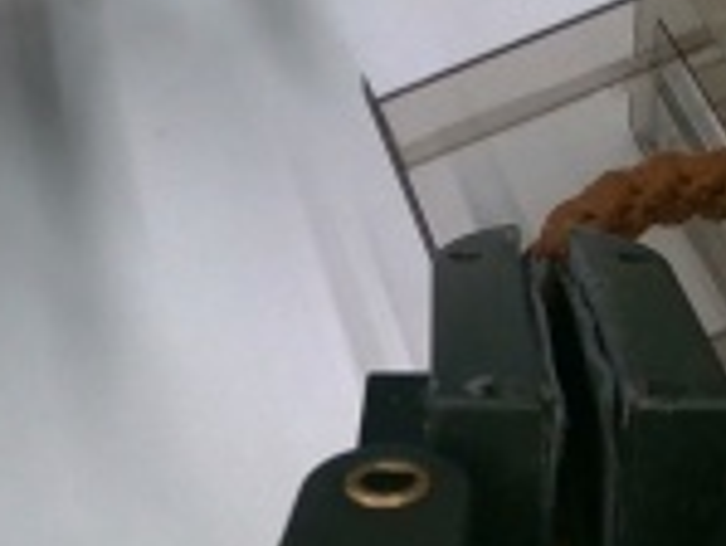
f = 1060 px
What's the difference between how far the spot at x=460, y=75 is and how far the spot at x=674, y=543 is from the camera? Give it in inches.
5.9 inches

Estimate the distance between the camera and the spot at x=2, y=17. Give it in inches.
13.7 inches

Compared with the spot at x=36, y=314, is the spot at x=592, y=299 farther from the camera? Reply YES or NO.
NO

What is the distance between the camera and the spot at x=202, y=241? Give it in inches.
11.6 inches

